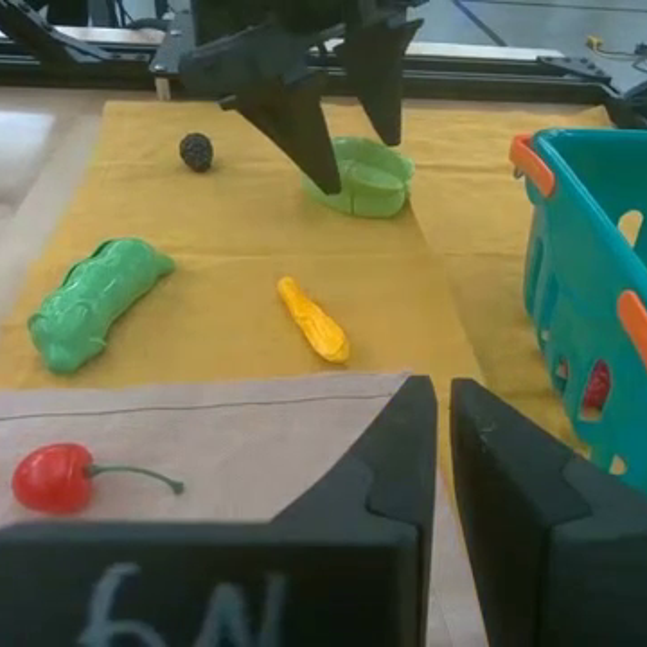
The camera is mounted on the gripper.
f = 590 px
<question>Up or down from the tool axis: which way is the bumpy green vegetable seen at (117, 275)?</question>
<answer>Down</answer>
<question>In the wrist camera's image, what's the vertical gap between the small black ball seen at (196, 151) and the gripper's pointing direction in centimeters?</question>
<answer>2.3cm up</answer>
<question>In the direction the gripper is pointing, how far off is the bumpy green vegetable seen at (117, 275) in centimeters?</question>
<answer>About 17.1cm</answer>
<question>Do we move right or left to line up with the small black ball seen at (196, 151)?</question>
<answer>Left</answer>
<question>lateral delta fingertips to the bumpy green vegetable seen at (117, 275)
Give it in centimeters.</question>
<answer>13.8cm left</answer>
